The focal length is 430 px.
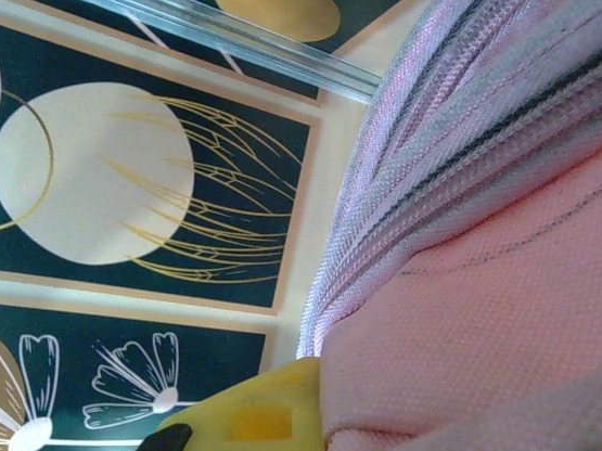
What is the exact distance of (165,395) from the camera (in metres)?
0.64

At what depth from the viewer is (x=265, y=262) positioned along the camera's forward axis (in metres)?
0.69

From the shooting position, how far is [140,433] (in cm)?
63.3

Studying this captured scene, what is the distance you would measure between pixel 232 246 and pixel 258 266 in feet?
0.17

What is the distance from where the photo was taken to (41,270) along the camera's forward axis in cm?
58.1

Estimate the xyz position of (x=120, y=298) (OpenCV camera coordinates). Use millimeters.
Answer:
(-256, 104, 618)

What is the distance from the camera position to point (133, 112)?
0.61m

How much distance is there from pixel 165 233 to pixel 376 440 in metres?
0.61

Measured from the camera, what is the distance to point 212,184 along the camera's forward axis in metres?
0.66

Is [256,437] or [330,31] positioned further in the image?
[330,31]

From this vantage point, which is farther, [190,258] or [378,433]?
[190,258]

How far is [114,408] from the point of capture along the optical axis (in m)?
0.62

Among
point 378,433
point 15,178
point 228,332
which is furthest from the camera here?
point 228,332

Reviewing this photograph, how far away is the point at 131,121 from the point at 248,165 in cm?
17.8

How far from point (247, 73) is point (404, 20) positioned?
0.25 metres

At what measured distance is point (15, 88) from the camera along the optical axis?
56.1 cm

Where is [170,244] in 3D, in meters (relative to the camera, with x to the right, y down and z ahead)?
(-0.191, 0.028, 0.639)

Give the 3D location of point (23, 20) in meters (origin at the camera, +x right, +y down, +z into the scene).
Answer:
(-0.358, -0.265, 0.559)

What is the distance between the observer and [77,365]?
1.968 ft

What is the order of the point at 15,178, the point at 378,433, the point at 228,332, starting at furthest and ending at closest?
the point at 228,332 > the point at 15,178 > the point at 378,433

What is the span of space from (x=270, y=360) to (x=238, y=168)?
1.029 ft

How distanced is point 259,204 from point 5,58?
383mm

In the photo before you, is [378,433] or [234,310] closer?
[378,433]
